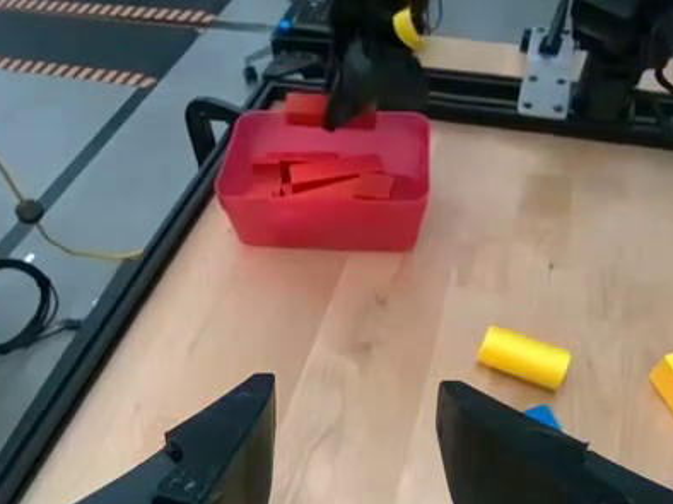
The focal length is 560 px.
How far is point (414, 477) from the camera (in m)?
0.383
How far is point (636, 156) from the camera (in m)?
0.567
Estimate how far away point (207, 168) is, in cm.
58.2
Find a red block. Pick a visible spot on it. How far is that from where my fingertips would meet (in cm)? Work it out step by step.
Where the fingertips would meet: pixel (363, 409), depth ~ 11.0 cm
Red block: pixel (313, 173), depth ~ 54.1 cm
Forward = object depth - fingertip depth = 54.1 - 11.0 = 43.1 cm
Right of the fingertips ~ -0.8 cm
Down from the fingertips ~ -15.5 cm
Total distance = sqrt(forward**2 + right**2 + down**2) = sqrt(43.1**2 + (-0.8)**2 + (-15.5)**2) = 45.8 cm
